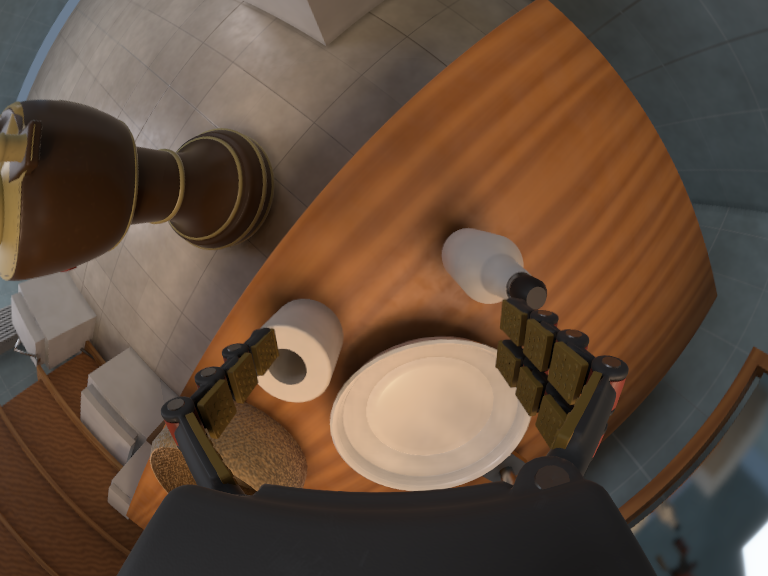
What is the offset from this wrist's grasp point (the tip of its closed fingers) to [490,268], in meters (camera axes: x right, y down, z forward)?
(0.086, -0.046, 0.066)

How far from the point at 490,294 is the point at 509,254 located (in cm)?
4.0

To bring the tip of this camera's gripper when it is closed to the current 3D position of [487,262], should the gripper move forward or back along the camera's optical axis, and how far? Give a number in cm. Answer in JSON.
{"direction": "forward", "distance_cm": 7.5}

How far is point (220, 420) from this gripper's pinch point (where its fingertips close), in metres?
0.099

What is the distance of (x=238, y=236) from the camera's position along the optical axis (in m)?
1.113

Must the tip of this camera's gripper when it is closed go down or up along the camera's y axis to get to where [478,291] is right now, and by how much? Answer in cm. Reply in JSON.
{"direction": "up", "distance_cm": 2.7}

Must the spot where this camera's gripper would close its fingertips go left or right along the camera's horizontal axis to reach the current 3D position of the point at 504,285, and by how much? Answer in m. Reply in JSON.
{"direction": "right", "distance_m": 0.088}

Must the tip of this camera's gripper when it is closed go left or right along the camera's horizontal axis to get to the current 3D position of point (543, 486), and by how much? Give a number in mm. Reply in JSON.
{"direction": "right", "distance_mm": 29}

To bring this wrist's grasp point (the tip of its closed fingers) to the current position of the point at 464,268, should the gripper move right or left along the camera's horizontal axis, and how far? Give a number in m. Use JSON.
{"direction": "right", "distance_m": 0.072}

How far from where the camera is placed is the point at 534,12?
26.5 cm

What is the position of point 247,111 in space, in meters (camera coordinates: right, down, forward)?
(-0.632, -0.817, 1.086)

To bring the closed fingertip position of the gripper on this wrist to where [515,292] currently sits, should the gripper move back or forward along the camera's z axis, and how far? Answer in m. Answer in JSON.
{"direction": "forward", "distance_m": 0.022}

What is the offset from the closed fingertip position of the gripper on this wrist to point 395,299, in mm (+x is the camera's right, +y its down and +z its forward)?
(13, -15, 221)

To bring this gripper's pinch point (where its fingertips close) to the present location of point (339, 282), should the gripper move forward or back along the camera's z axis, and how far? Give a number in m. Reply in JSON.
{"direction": "forward", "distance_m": 0.216}

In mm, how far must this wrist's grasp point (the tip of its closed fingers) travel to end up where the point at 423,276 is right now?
222

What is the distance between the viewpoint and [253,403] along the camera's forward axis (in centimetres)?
44.0

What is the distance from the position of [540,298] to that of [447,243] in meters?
0.174

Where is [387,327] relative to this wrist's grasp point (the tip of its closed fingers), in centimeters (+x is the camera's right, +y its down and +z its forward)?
(0.3, 2.4, 23.1)

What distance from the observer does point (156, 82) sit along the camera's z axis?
39.57 inches

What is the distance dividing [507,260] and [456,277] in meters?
0.068
